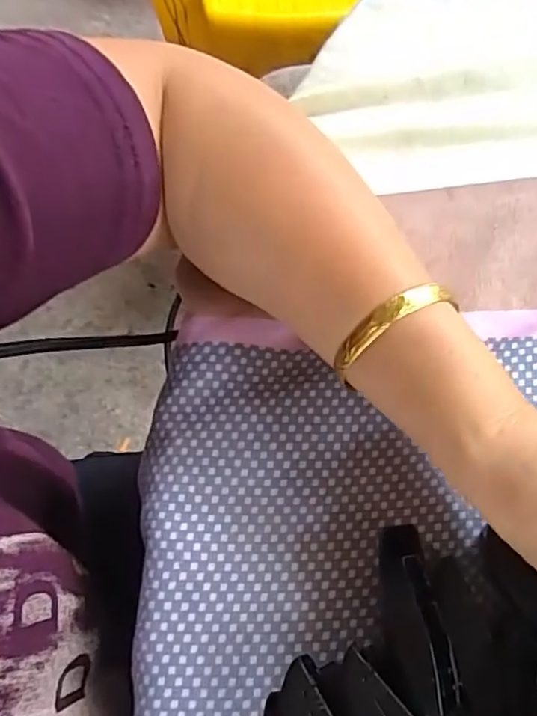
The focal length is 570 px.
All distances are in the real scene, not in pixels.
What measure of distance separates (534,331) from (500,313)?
18 millimetres

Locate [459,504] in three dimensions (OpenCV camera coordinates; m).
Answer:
(0.080, 0.061, 0.222)

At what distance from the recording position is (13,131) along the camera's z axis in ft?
0.702

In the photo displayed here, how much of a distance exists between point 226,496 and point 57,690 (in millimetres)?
115

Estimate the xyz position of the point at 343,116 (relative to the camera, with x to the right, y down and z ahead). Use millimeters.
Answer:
(44, -125, 316)

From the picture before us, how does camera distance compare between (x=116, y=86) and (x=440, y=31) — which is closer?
(x=116, y=86)

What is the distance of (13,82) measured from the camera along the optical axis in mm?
221

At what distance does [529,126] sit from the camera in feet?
0.971

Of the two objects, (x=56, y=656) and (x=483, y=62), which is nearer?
(x=56, y=656)

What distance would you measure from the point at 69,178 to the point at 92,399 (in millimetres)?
1005

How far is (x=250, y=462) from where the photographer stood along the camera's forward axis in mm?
247

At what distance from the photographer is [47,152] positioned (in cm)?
21.7

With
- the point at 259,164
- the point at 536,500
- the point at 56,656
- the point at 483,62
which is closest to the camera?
the point at 536,500

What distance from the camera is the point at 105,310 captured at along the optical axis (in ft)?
4.138

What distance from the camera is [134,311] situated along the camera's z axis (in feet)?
4.087

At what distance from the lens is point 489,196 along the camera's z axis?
0.276 meters

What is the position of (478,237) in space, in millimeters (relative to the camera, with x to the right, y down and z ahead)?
(102, -57, 266)

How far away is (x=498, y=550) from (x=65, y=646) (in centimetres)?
19.2

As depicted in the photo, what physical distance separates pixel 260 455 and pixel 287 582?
0.176ft

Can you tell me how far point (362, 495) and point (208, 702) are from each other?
0.098 meters

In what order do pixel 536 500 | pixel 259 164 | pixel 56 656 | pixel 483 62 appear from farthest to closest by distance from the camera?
1. pixel 483 62
2. pixel 56 656
3. pixel 259 164
4. pixel 536 500

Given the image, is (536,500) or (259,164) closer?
(536,500)

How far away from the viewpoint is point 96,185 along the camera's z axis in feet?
0.729
